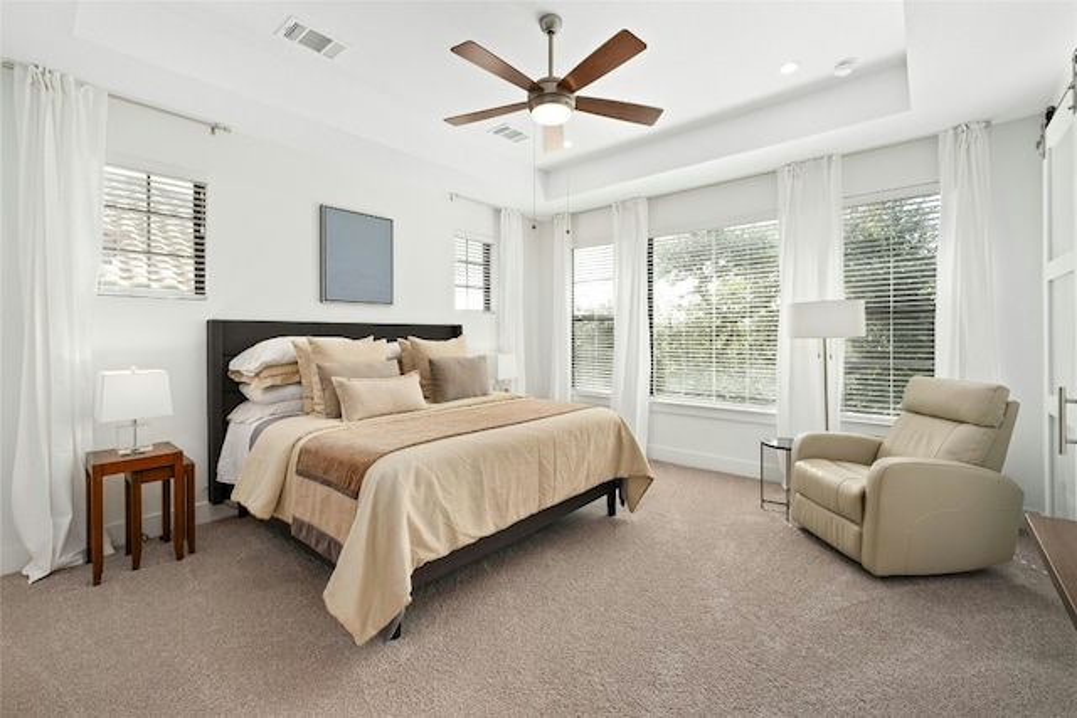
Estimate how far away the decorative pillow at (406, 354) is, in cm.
409.0
